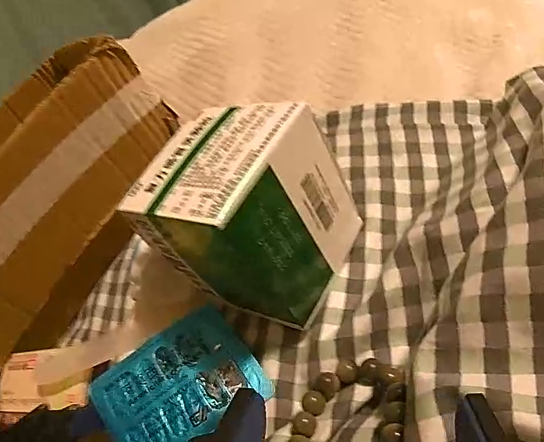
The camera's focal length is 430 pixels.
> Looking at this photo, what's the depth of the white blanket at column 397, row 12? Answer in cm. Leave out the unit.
39.7
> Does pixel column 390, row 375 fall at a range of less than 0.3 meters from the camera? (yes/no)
Yes
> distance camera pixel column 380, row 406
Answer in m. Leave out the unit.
0.174
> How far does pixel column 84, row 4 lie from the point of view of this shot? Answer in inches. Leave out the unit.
59.0
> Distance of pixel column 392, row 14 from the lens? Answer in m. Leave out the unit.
0.396
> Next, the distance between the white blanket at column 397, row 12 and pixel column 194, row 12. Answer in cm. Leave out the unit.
30.4
